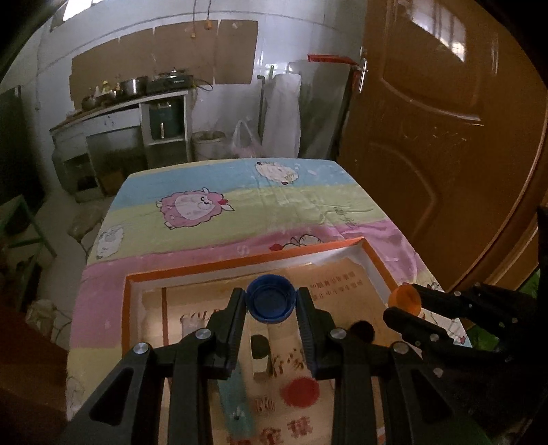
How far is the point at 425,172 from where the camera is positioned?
1.632ft

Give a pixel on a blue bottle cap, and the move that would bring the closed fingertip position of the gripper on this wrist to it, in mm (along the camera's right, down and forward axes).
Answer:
(271,301), offset (0, 3, -9)

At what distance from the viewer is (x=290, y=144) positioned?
127.1cm

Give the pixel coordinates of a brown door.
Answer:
[445,137]

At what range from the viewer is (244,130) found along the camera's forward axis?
3.587ft

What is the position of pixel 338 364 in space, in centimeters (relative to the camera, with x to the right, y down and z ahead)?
(2.5, 4.7, 6.6)

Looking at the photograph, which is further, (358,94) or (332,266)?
(358,94)

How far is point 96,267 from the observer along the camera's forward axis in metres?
0.219

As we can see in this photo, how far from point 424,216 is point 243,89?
5.727ft

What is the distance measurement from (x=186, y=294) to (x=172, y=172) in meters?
0.316

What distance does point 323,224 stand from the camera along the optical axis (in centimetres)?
33.0

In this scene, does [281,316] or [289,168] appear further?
[289,168]

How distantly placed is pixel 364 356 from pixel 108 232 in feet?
1.217

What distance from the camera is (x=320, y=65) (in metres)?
1.038

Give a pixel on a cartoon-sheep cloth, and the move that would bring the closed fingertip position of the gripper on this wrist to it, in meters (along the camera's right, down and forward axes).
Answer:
(240,202), offset (-0.053, -0.096, 0.218)

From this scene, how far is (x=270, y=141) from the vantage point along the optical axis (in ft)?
4.231

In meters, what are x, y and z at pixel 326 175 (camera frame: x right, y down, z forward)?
(0.129, -0.149, 0.465)

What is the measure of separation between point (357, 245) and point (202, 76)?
1883 millimetres

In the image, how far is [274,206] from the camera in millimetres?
348

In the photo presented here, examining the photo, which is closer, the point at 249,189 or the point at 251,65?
the point at 249,189

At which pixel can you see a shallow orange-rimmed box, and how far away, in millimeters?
[240, 262], 227 millimeters
